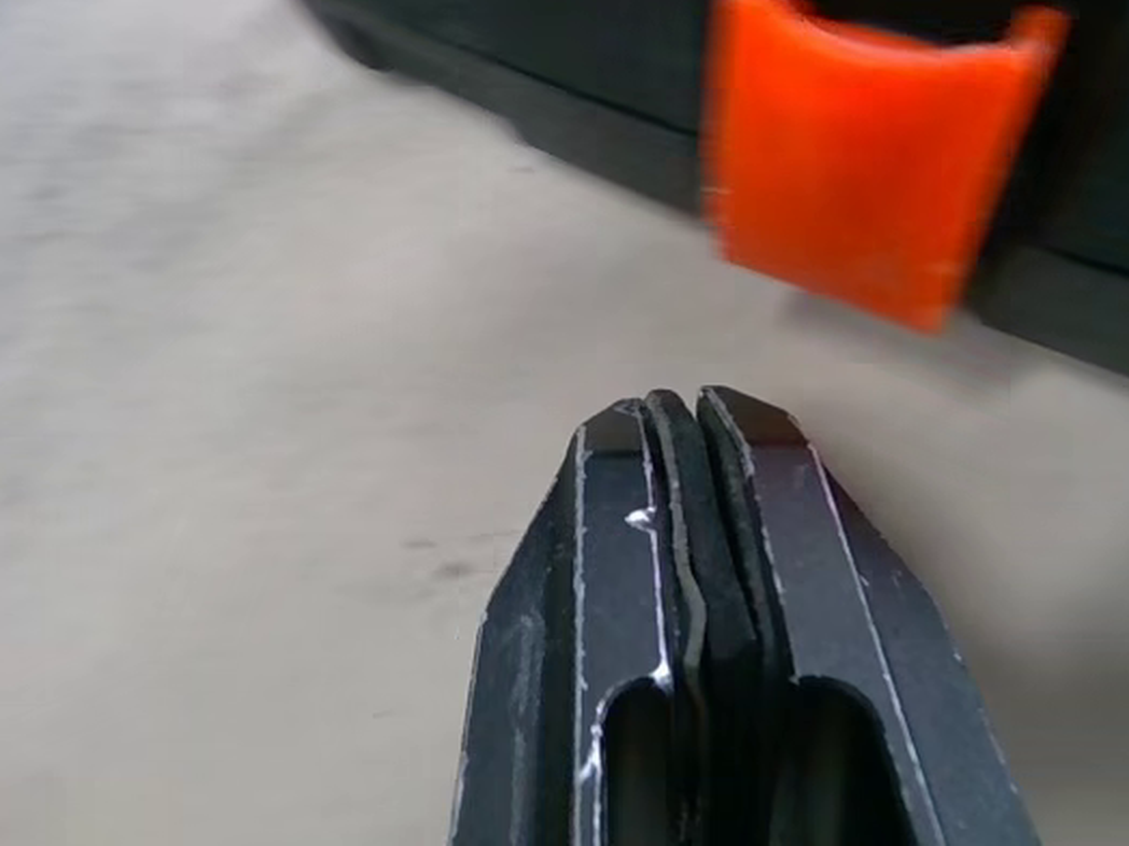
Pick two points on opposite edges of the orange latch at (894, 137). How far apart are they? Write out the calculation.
Real span: about 2.9 cm
Edge pixels: (712, 73), (1005, 176)
Span in the image = sqrt((1005 - 712)^2 + (176 - 73)^2) = 311 px
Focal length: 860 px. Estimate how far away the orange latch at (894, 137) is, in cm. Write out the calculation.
Depth = focal length * real span / span in the image = 860 * 2.9 / 311 = 8.0 cm
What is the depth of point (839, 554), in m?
0.07
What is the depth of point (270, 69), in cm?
16.1
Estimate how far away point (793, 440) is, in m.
0.08
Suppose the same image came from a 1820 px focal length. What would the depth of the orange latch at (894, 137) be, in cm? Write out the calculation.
Depth = focal length * real span / span in the image = 1820 * 2.9 / 311 = 17.0 cm
